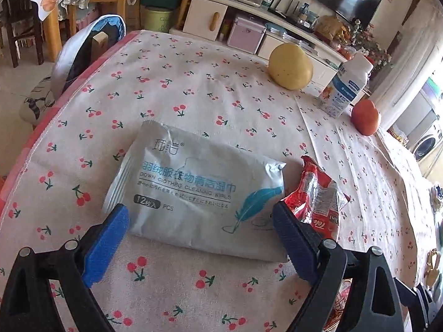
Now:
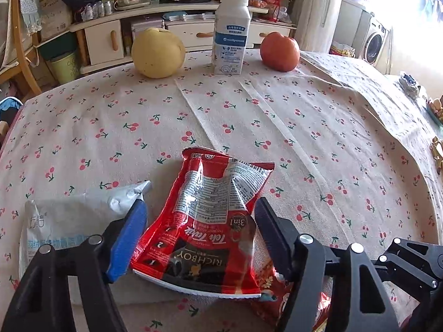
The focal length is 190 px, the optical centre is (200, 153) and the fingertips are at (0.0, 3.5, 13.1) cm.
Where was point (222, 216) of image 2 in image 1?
[325, 211]
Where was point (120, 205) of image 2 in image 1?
[271, 172]
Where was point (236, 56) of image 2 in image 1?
[342, 105]
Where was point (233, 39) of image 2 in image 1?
[347, 92]
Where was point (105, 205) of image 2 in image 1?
[260, 166]
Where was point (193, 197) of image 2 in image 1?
[310, 191]
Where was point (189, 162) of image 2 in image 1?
[308, 165]
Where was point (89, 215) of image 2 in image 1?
[241, 167]
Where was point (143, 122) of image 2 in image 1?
[273, 116]
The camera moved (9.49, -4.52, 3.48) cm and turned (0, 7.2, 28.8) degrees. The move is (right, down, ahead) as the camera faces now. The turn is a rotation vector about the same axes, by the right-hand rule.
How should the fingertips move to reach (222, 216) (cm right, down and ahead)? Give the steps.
Match in image 1: (325, 211)
Lens distortion: too large to triangulate
Depth: about 11.5 cm
Right of the camera: about 1.4 cm
Down from the camera: about 4.0 cm
Offset = (right, down, depth) - fingertips = (1.4, 4.0, 11.5) - (0.0, 3.5, 13.1) = (1.4, 0.5, -1.6) cm
Would closing now pinch that exact spot? yes
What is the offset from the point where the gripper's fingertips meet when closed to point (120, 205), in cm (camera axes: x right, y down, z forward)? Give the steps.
Match in image 1: (271, 172)
Lens distortion: too large to triangulate
Depth: about 11.9 cm
Right of the camera: about -5.5 cm
Down from the camera: about 3.6 cm
Offset = (right, down, depth) - fingertips = (-5.5, 3.6, 11.9) - (0.0, 3.5, 13.1) = (-5.5, 0.1, -1.2) cm
Would closing now pinch that exact spot? no
